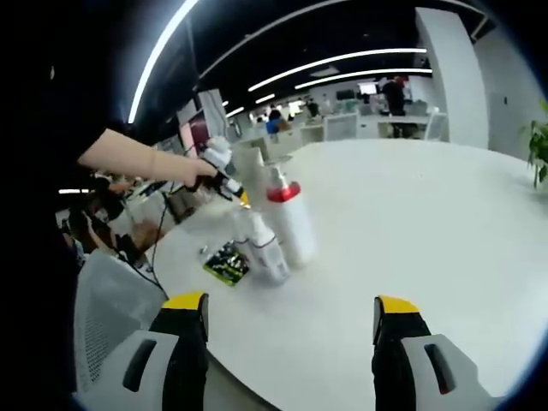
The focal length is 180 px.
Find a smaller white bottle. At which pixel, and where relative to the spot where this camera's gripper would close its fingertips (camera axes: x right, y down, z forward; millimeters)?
[263,248], offset (-37, -11, 87)

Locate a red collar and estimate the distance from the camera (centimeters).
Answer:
[285,193], 21.6 centimeters

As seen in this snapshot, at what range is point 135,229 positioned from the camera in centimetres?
124.2

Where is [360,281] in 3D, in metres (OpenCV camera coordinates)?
(0.102, 0.094, 0.217)

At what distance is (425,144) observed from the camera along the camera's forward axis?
0.66 m

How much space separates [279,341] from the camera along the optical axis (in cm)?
17.3

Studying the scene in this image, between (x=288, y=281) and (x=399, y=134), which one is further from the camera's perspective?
(x=399, y=134)

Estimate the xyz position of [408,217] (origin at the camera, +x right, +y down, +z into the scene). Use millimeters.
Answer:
(241, 10, 290)

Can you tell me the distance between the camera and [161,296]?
27.4 cm

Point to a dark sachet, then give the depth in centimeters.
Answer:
(224, 264), 32.4 centimeters

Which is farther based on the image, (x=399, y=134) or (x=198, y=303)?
(x=399, y=134)

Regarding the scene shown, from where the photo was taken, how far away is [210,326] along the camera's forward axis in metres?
0.21

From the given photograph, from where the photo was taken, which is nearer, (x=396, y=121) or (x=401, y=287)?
(x=401, y=287)

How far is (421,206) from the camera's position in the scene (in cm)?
30.0

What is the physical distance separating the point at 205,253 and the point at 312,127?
2.51m

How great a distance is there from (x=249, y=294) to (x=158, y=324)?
0.20 metres

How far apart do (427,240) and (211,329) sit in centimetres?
36.1

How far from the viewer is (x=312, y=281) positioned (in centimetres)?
24.2

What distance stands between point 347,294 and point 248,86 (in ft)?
18.06

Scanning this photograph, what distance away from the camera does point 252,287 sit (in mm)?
260
